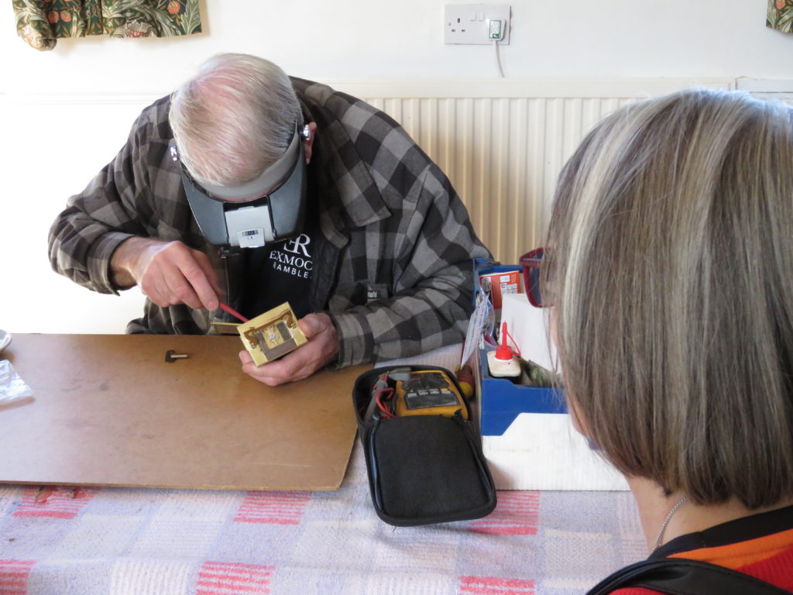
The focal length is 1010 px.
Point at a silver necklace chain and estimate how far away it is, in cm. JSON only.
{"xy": [667, 521], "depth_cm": 87.7}
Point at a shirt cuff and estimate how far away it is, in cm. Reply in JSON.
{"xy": [104, 260], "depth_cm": 144.9}
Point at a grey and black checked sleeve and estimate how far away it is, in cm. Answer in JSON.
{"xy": [418, 279], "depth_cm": 149.1}
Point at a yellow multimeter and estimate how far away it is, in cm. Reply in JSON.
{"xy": [428, 395], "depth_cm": 113.4}
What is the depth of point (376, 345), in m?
1.324
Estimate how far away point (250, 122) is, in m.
1.261
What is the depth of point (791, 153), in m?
0.758
